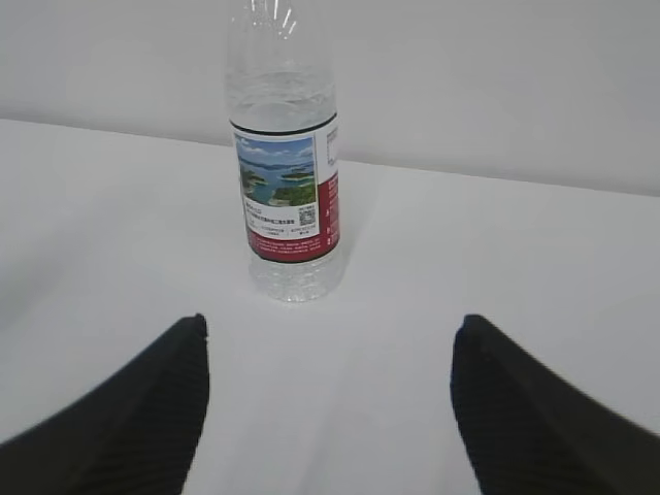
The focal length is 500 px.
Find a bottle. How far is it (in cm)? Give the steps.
Position in the image: (278, 71)
Endpoints: (237, 153), (337, 144)
Span in pixels = √((337 - 237)² + (153 - 144)²) = 100 px
Actual span ≈ 5.8 cm
Distance from the camera = focal length · actual span / span in pixels = 500 · 5.8 / 100 = 29.0 cm
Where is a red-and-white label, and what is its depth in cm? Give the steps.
Position in the image: (290, 177)
Endpoints: (243, 197), (337, 188)
Span in pixels = √((337 - 243)² + (197 - 188)²) = 94 px
Actual span ≈ 5.8 cm
Distance from the camera = focal length · actual span / span in pixels = 500 · 5.8 / 94 = 30.9 cm
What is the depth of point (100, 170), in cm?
51.8
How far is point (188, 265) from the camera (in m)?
0.381
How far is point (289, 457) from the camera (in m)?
0.248
